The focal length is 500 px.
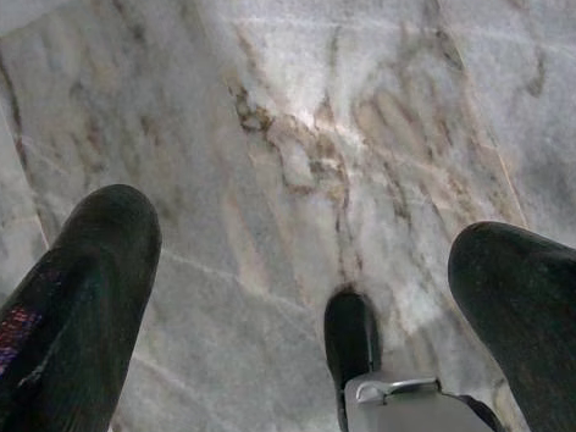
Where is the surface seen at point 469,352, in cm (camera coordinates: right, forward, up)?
(24.0, 67.4, -18.1)

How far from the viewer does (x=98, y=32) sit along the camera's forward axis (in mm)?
685

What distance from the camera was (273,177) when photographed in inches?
26.79

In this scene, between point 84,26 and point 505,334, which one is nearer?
point 505,334

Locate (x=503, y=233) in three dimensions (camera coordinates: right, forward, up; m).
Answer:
(0.037, 0.088, -0.003)

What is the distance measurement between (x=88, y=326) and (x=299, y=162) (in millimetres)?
621

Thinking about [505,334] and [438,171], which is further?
[438,171]

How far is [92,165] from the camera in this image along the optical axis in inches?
27.05

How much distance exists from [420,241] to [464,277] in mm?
597

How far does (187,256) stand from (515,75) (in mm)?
509

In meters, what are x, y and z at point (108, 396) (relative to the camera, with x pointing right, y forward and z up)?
(-0.027, 0.076, -0.027)

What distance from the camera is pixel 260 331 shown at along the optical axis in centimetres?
67.5

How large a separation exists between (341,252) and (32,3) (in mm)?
556

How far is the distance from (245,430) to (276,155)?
372mm

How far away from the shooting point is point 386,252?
0.677m

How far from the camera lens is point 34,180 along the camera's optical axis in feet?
2.263

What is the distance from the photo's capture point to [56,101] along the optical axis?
687 millimetres

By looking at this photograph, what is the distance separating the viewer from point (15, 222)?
69.2cm

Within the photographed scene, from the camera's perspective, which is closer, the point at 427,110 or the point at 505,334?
the point at 505,334

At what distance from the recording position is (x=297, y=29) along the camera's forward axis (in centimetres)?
68.1

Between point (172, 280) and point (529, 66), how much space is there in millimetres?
564
